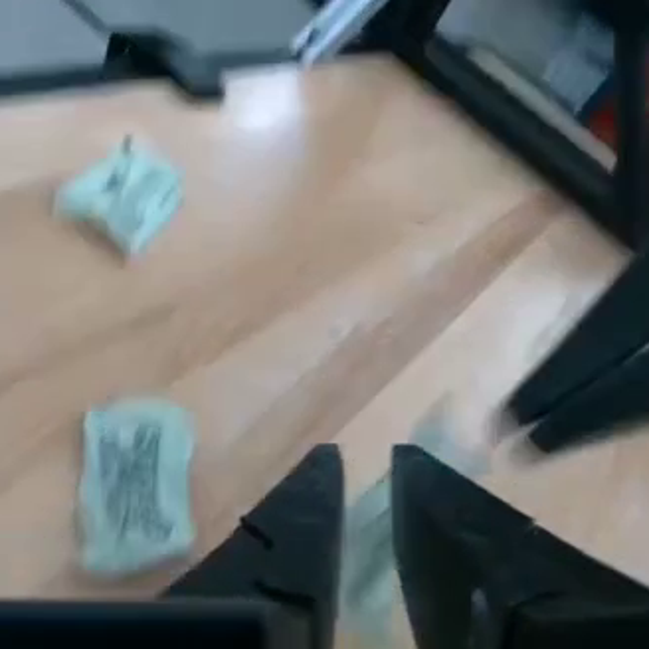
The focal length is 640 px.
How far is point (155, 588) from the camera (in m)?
0.155
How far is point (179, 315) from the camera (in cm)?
21.6
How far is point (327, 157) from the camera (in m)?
0.337
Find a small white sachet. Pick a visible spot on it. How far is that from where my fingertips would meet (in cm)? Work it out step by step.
Where the fingertips would meet: at (364, 472), depth ≈ 10.9 cm
Small white sachet: at (135, 434), depth ≈ 17.4 cm
Ahead = object depth − fingertip depth = 17.4 − 10.9 = 6.5 cm
Right of the fingertips ≈ -5.6 cm
Down from the fingertips ≈ 0.1 cm
Total distance = √(ahead² + right² + down²) = √(6.5² + (-5.6)² + 0.1²) = 8.6 cm
